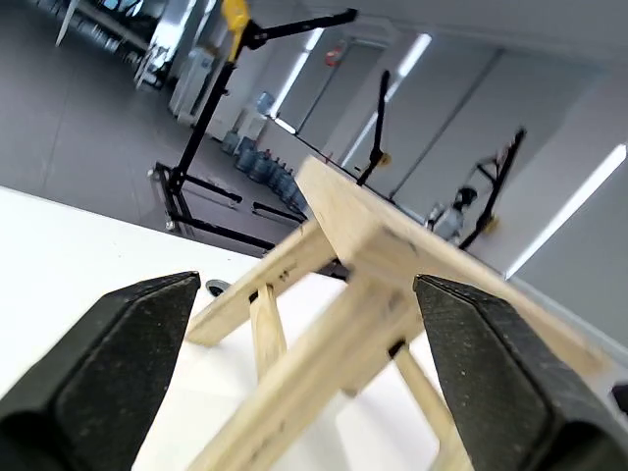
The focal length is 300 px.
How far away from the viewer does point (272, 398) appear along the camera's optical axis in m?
0.163

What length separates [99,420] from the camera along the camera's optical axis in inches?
2.21

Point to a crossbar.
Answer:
(263, 329)

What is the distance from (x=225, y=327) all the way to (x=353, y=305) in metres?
0.224

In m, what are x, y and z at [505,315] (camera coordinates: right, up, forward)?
(0.042, -0.013, 0.066)

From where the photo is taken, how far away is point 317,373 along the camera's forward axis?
0.162m

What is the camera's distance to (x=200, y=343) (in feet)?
1.083

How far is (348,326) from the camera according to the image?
13.9 cm

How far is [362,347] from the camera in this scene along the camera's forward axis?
150mm

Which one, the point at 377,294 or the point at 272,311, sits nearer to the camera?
the point at 377,294

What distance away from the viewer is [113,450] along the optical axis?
2.35 inches

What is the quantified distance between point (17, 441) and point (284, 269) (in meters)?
0.243

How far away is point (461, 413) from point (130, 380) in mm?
75

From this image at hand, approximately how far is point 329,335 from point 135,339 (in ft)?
0.308

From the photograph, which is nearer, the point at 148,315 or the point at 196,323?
the point at 148,315

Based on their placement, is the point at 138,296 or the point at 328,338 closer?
the point at 138,296

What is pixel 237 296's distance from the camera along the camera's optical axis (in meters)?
0.301

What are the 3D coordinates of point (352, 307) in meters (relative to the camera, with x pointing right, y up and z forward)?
(0.018, -0.023, 0.136)
